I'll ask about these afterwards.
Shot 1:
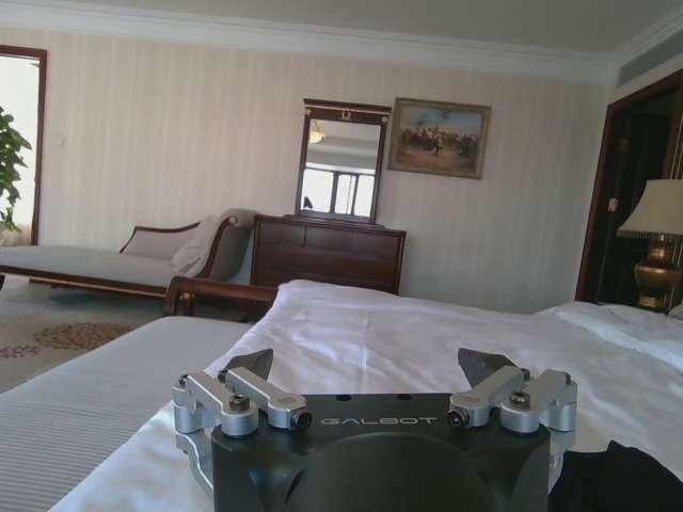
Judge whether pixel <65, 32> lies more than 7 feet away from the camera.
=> yes
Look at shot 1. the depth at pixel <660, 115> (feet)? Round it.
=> roughly 10 feet
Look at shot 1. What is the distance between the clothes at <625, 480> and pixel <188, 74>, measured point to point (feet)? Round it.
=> roughly 13 feet
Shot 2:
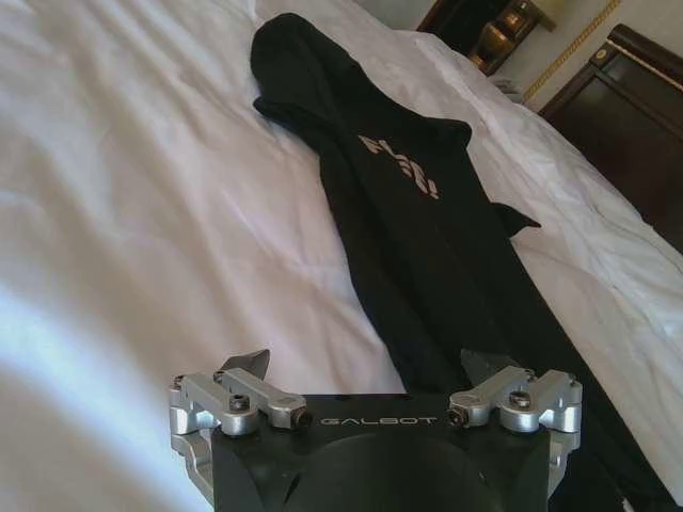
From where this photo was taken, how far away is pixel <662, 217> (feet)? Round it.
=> roughly 6 feet
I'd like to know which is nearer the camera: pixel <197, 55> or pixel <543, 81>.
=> pixel <197, 55>
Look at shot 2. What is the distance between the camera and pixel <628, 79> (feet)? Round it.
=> roughly 6 feet
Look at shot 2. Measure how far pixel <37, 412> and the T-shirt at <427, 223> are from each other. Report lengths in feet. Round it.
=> roughly 1 foot
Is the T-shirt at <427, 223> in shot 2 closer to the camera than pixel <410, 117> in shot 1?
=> yes
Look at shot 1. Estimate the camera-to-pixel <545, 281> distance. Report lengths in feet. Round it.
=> roughly 12 feet
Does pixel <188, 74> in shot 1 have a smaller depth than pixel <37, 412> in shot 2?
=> no
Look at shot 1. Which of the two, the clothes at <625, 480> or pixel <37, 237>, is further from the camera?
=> pixel <37, 237>
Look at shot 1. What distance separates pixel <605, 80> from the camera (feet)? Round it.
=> roughly 11 feet
